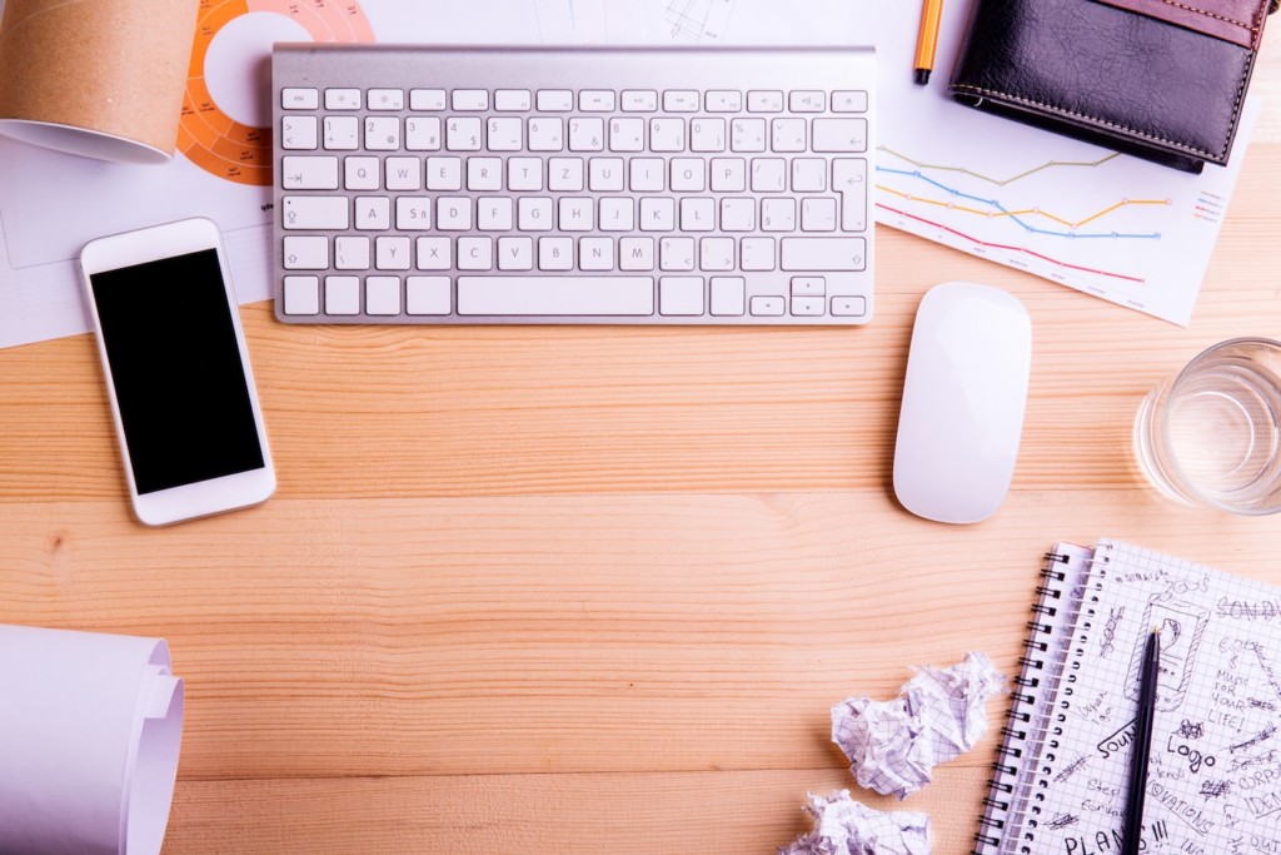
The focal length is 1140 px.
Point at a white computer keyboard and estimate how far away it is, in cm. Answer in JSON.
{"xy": [574, 182], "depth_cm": 53.4}
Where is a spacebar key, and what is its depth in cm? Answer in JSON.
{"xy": [556, 297], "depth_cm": 53.7}
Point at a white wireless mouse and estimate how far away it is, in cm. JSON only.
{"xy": [963, 403], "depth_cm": 52.7}
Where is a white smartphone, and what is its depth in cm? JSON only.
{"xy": [178, 372], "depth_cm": 53.0}
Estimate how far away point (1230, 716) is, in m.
0.530
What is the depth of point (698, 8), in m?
0.551
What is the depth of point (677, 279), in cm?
53.8
